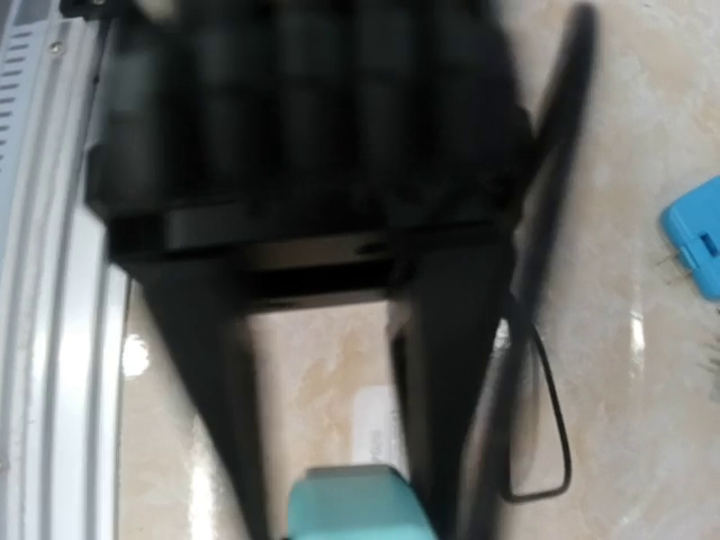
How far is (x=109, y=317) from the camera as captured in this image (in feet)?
1.038

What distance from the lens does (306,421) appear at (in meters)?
0.298

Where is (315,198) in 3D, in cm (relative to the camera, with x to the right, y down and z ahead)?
(-0.8, -1.4, 11.4)

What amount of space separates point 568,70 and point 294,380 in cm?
25.0

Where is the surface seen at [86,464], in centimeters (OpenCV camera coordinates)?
(-15.2, 11.0, 29.8)

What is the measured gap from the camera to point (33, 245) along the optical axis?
328 millimetres

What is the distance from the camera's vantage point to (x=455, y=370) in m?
0.118

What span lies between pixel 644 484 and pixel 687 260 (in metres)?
0.125

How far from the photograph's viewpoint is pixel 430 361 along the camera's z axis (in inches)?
4.66

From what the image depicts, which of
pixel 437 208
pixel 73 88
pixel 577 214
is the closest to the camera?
pixel 437 208

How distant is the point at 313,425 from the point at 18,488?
181 millimetres

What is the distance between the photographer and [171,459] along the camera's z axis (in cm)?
29.7

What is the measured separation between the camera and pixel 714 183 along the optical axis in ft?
0.973

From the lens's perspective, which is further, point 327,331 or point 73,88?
point 73,88

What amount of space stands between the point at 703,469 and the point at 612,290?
0.371ft

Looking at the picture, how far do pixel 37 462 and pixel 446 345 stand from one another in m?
0.288

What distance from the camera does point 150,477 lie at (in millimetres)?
296

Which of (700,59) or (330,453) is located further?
(700,59)

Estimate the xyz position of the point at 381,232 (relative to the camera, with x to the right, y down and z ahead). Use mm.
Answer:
(6, -8, 117)

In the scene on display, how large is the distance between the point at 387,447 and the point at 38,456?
20.1 cm

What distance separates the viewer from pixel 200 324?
117 millimetres

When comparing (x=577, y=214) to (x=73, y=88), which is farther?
(x=73, y=88)

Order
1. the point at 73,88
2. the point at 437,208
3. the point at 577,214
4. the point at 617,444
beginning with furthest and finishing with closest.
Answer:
1. the point at 73,88
2. the point at 577,214
3. the point at 617,444
4. the point at 437,208
